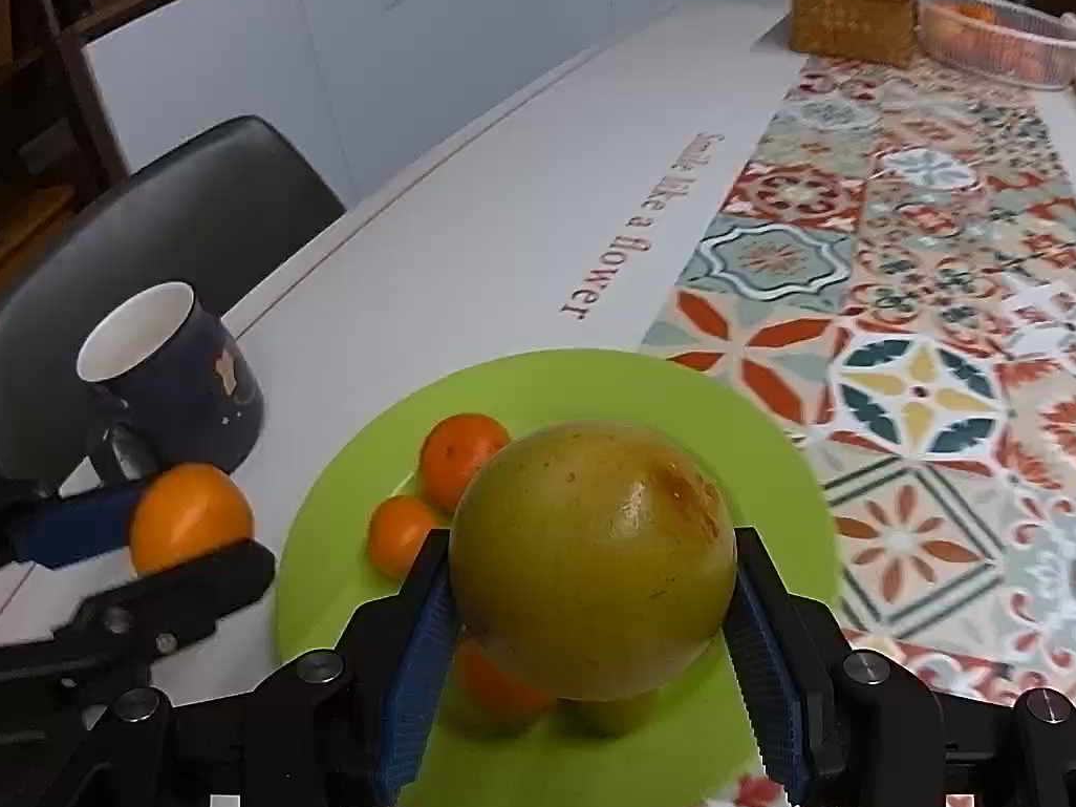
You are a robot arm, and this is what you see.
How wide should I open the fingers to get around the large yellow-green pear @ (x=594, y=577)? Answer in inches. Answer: 1.7 in.
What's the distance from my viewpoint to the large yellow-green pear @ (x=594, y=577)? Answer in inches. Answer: 3.4 in.
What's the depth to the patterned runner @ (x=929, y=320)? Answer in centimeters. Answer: 33.2 cm.
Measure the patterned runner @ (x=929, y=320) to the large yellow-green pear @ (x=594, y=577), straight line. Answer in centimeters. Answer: 31.7 cm.
